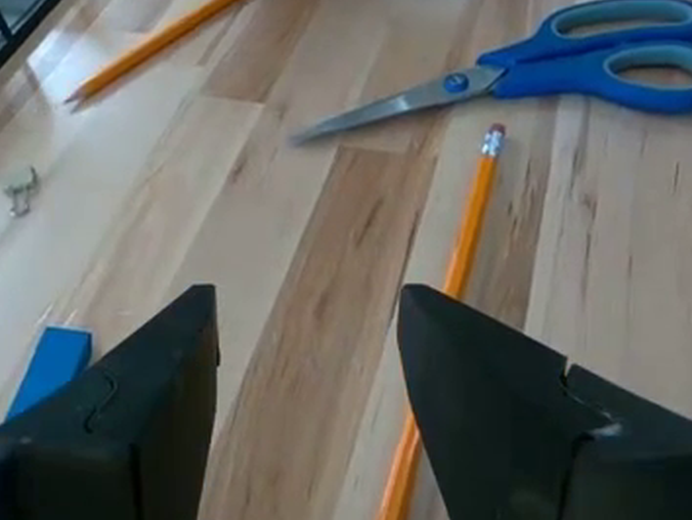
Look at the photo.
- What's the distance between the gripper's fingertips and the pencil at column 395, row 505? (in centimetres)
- Looks like 10.9 centimetres.
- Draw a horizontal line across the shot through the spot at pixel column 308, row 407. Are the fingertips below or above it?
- In the shot, the fingertips are above the spot at pixel column 308, row 407.
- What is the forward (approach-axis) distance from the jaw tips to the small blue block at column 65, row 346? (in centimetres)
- 11.2 centimetres.
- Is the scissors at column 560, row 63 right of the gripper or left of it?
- My answer: right.
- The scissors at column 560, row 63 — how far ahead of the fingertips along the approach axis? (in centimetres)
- The scissors at column 560, row 63: 18.9 centimetres.
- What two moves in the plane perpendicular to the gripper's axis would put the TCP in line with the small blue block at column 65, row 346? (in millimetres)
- In the tool frame, pointing the fingers straight at the small blue block at column 65, row 346 calls for a shift of 86 millimetres left and 77 millimetres down.
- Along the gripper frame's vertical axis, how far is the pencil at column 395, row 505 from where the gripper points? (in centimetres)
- The TCP, moving up or down in the tool frame to center on the pencil at column 395, row 505, needs to go 9.3 centimetres down.
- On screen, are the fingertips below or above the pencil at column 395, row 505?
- In the image, the fingertips are above the pencil at column 395, row 505.
